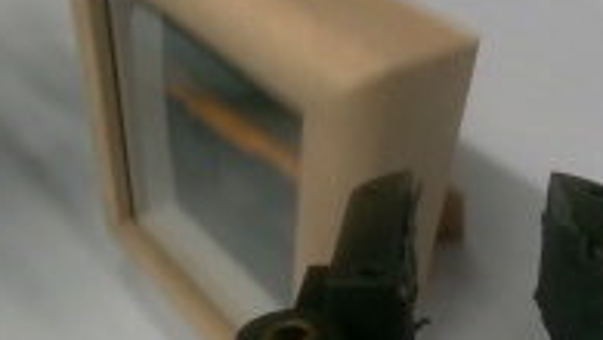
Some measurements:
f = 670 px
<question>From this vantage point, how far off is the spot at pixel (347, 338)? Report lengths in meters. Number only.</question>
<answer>0.074</answer>
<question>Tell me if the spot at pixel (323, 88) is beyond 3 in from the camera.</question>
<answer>yes</answer>
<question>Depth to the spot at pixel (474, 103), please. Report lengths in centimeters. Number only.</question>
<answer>26.0</answer>
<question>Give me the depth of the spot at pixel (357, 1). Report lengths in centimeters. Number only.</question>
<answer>13.8</answer>
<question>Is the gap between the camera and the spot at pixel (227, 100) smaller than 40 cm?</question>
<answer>yes</answer>
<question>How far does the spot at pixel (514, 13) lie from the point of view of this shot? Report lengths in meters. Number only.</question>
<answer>0.286</answer>
